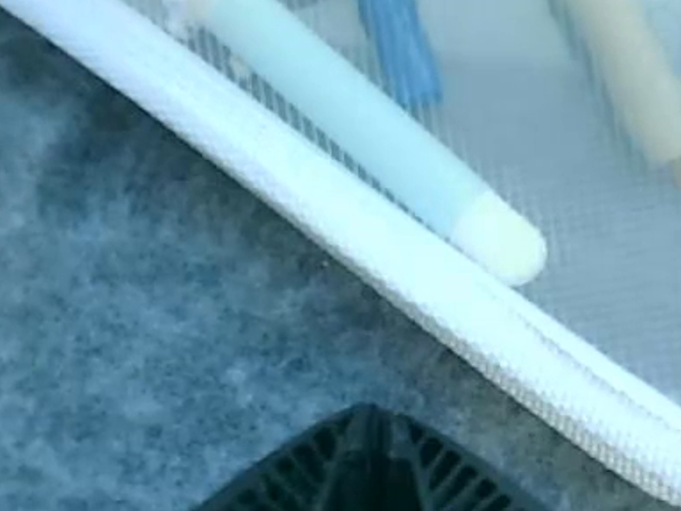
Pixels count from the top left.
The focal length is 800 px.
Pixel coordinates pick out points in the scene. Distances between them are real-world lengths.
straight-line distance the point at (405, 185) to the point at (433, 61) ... 24 mm.
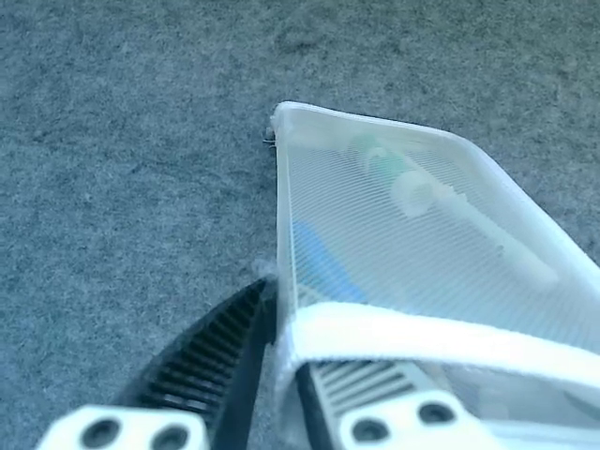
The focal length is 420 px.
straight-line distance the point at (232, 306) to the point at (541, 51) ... 308 mm.
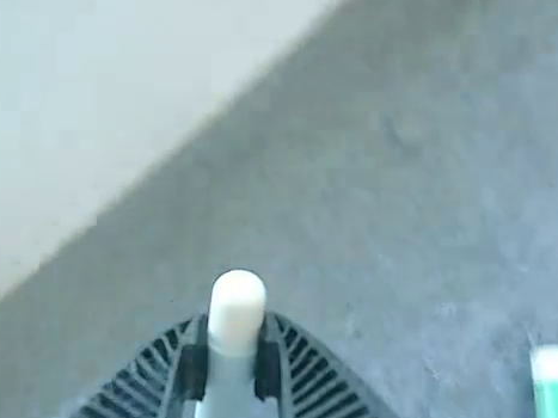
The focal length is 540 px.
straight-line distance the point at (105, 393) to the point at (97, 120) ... 393 mm.
